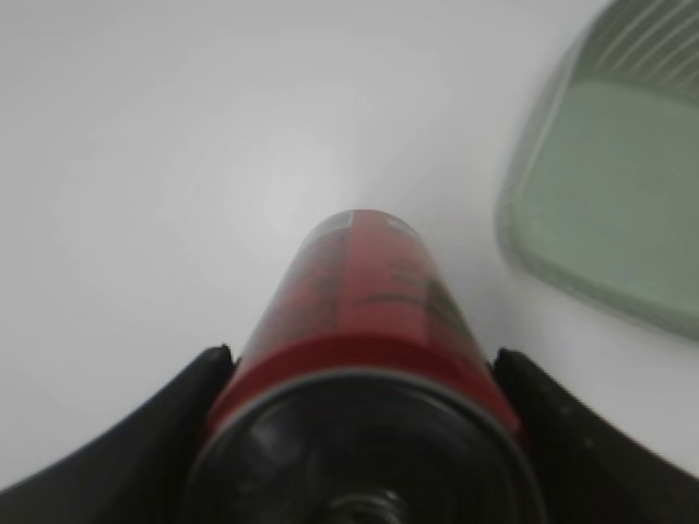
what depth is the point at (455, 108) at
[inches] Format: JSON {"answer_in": 13.8}
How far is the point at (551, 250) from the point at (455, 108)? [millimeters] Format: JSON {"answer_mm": 110}
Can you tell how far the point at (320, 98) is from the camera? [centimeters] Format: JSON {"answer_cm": 35.7}
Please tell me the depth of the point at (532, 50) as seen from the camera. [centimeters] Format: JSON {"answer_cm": 34.6}
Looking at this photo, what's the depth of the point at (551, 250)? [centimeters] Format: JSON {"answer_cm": 34.5}
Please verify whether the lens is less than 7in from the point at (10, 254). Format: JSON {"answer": false}
